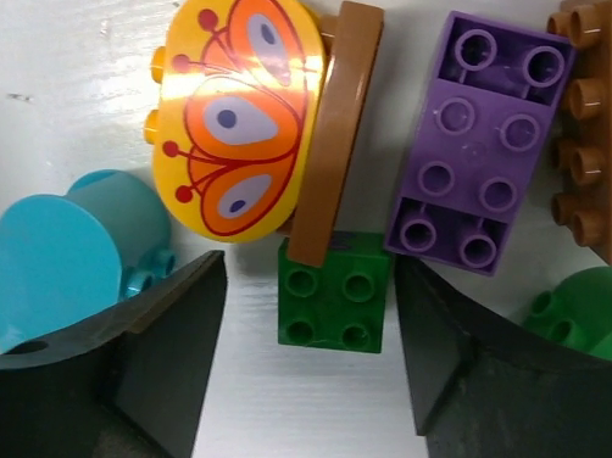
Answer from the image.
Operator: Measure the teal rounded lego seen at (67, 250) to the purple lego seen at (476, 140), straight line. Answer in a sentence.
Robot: The distance is about 11.2 cm.
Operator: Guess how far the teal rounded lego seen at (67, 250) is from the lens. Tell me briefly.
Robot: 13.3 cm or so.
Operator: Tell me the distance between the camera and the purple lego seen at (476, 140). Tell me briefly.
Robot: 11.7 cm from the camera.
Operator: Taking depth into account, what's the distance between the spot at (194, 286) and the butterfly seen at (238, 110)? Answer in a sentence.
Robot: It's about 4.4 cm.
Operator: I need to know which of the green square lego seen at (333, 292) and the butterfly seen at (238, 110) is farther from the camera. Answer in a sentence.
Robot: The green square lego is deeper.
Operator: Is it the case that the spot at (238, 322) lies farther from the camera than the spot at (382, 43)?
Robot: yep
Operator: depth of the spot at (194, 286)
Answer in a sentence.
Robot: The spot at (194, 286) sits about 11.8 cm away.
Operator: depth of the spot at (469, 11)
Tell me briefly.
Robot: Estimated at 12.5 cm.
